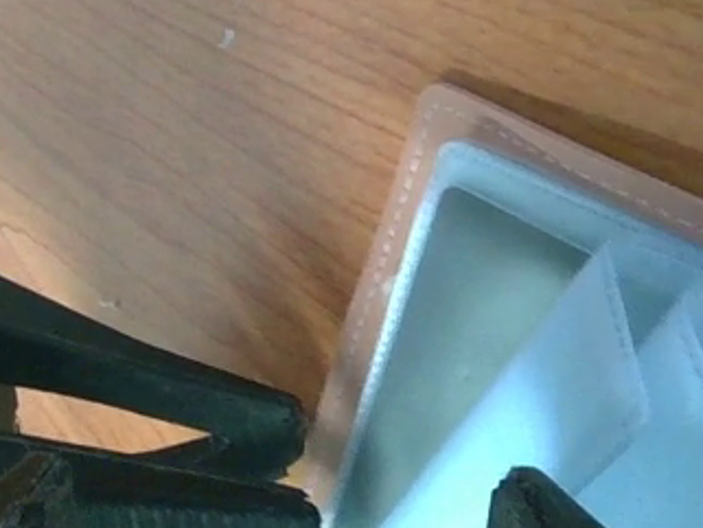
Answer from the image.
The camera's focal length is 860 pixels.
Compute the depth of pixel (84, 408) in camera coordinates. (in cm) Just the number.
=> 23.8
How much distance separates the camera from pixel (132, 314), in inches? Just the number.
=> 8.5
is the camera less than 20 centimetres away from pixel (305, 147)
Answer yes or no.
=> yes
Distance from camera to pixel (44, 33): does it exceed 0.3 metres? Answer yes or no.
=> no
